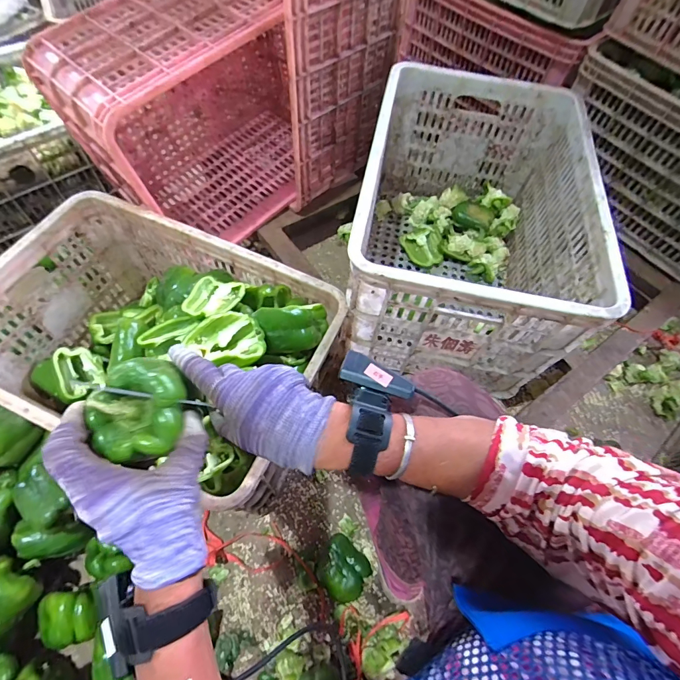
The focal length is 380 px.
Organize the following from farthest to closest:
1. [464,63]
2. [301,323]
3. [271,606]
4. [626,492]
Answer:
[464,63] > [271,606] > [301,323] > [626,492]

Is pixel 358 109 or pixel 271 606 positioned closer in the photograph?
pixel 271 606

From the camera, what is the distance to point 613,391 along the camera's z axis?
0.868 metres

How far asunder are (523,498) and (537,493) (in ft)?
0.037

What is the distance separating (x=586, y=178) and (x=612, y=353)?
393mm

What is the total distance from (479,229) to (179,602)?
82.3cm

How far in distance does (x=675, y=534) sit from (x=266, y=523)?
62.3 cm

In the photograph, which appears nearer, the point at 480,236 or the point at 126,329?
the point at 126,329

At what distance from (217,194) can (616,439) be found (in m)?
1.076

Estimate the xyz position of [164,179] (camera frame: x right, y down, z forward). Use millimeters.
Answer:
(-443, -403, 945)

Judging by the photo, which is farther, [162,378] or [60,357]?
[60,357]

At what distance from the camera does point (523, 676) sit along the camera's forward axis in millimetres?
227

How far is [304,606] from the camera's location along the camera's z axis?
64.4 cm

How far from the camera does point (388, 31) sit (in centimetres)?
75.4

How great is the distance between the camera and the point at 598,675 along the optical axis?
20.9cm

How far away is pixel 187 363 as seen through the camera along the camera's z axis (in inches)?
12.38

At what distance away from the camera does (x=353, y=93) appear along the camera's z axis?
2.578 feet

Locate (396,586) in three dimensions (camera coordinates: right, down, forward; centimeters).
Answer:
(9.2, 40.3, 61.4)

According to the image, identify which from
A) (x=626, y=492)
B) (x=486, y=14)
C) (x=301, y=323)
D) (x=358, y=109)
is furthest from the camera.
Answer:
(x=486, y=14)

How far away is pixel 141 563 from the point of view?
10.57 inches

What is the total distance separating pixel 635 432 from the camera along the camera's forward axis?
2.745 feet

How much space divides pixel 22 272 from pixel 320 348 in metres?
0.511

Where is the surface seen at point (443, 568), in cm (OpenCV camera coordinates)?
(10.3, 22.8, 37.5)
